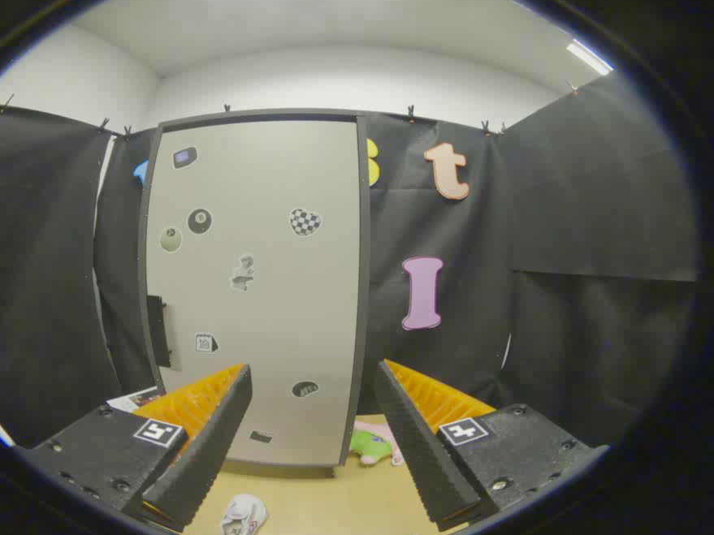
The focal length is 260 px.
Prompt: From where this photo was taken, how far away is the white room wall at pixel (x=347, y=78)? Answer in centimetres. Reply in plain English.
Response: The depth of the white room wall at pixel (x=347, y=78) is 98.6 centimeters.

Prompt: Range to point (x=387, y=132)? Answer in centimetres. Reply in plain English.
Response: The camera depth at point (x=387, y=132) is 95.8 centimeters.

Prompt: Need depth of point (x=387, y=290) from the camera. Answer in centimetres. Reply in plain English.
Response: Measured from the camera, point (x=387, y=290) is 96.0 centimeters away.

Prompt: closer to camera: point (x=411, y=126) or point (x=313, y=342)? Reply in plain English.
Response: Point (x=411, y=126) and point (x=313, y=342) differ in depth, and the closer of them is point (x=313, y=342).

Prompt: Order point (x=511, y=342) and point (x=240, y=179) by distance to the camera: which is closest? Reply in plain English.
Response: Weighing point (x=511, y=342) against point (x=240, y=179) for camera distance, the nearer is point (x=240, y=179).

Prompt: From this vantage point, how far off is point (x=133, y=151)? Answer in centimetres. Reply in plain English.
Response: The distance between the camera and point (x=133, y=151) comes out to 76.7 centimeters.

